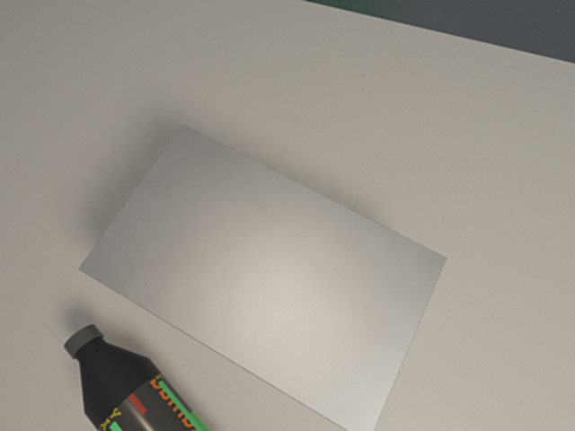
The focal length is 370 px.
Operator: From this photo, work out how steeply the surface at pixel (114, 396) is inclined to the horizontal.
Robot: 7 degrees.
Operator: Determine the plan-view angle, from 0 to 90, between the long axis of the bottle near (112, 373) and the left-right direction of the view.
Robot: 45 degrees.
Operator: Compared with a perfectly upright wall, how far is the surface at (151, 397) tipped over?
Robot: 46 degrees.
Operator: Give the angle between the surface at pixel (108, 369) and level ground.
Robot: 34 degrees.
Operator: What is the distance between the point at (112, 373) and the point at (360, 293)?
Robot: 21.3 cm.
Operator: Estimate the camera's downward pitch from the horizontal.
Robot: 73 degrees.
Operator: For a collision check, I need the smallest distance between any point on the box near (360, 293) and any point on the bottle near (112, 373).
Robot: 4.2 cm.
